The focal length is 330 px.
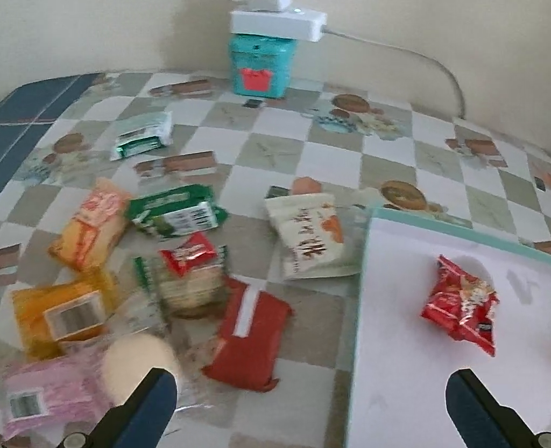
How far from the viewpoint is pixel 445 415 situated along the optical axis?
0.654ft

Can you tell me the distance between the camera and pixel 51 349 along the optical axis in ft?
0.661

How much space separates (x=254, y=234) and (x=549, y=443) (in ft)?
0.887

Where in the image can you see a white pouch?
(311, 243)

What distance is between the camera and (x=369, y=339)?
239mm

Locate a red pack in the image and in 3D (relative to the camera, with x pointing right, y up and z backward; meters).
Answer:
(252, 334), at (-0.017, -0.074, -0.214)

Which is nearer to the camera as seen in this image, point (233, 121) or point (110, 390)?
point (110, 390)

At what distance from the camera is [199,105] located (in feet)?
1.396

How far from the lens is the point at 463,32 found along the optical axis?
350 millimetres

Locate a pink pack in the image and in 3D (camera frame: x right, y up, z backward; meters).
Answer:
(50, 391), at (-0.164, -0.107, -0.172)

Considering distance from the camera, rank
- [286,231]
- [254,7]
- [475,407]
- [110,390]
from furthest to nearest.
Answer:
[254,7], [286,231], [110,390], [475,407]

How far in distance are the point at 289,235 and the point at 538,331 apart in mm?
269

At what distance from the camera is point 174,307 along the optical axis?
253 millimetres

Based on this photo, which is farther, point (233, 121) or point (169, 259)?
point (233, 121)

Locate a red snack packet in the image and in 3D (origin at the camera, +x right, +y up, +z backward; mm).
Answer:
[464, 305], at (144, -58, -217)

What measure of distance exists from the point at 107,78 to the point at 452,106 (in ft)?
1.847

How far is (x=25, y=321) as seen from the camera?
19.7cm

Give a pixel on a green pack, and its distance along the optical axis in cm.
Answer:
[176,217], 26.8 cm

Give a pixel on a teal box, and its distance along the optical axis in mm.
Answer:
(260, 68), 396 mm

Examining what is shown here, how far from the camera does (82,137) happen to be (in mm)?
390

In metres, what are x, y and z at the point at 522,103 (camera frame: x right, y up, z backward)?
(0.379, 0.214, -0.395)

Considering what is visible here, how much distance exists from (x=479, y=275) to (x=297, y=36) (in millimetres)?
340

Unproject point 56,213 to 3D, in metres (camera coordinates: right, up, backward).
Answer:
(-0.245, 0.022, -0.312)
